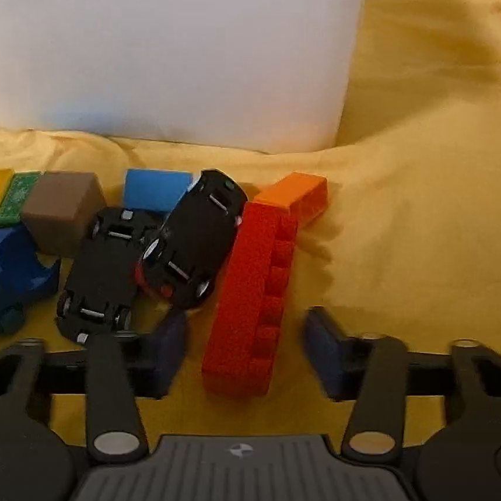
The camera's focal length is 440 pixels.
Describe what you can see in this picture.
A group of toys, including colored blocks and black toy cars that look overturned, lies in front of a large white object. A black gripper reaches in from the bottom of the view, with one of the toys lying between its fingers.
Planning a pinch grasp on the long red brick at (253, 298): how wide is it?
about 23 millimetres
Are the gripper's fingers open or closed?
The gripper is open, with its fingers spread apart.
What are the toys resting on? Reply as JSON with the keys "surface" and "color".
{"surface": "cloth", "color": "yellow"}
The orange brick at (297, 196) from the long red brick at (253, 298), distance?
about 57 millimetres
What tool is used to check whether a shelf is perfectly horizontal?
A spirit level
